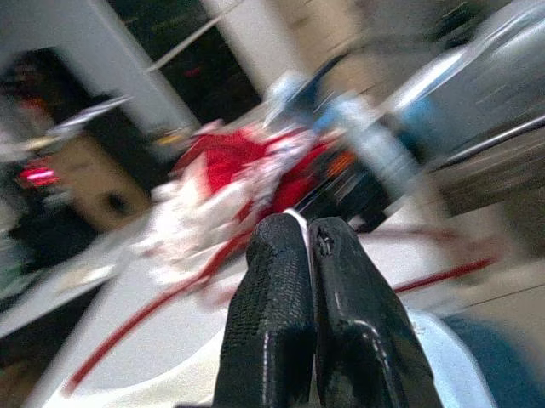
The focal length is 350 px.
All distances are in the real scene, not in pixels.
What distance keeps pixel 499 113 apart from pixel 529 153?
85.9 centimetres

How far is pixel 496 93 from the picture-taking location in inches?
7.25

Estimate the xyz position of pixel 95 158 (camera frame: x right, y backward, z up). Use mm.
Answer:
(-547, -1028, 146)

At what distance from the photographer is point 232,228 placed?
566 mm

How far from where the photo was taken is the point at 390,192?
0.705ft

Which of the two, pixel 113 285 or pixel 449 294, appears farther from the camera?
pixel 113 285

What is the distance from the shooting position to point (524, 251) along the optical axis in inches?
41.11

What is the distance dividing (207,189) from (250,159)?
106mm

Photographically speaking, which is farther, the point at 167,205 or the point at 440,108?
the point at 167,205

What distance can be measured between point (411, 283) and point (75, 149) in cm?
103.0

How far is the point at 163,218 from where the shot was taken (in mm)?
719

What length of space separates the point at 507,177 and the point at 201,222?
811 millimetres

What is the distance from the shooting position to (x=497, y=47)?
17.4cm

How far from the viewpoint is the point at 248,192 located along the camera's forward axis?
561mm

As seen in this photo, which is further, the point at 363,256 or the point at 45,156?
the point at 45,156

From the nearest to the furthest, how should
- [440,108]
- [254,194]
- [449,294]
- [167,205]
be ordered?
[440,108], [449,294], [254,194], [167,205]

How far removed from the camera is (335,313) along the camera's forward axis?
6.0cm

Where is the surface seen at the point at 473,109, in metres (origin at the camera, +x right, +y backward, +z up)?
(0.112, -0.192, 0.055)

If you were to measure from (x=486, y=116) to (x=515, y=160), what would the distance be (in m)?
0.85

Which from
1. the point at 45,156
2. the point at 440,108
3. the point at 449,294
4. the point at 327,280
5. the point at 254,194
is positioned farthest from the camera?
the point at 45,156

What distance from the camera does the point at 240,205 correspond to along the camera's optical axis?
55.6 cm

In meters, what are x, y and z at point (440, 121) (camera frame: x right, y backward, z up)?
(0.097, -0.200, 0.051)

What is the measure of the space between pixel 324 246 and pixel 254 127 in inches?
29.46
